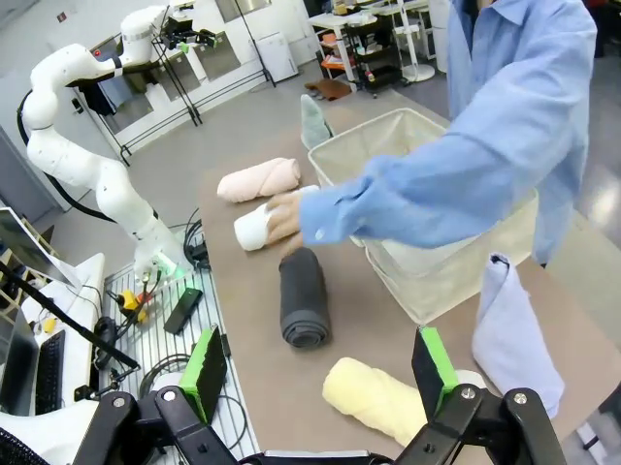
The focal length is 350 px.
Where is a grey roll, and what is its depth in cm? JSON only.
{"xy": [305, 297], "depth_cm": 60.7}
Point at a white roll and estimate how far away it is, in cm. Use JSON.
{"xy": [250, 226], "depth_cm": 79.1}
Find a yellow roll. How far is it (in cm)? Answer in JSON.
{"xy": [374, 397], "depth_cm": 45.0}
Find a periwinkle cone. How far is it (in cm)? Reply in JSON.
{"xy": [514, 339], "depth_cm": 40.1}
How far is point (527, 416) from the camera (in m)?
0.08
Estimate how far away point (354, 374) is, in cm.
48.1
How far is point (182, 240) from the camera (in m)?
1.16
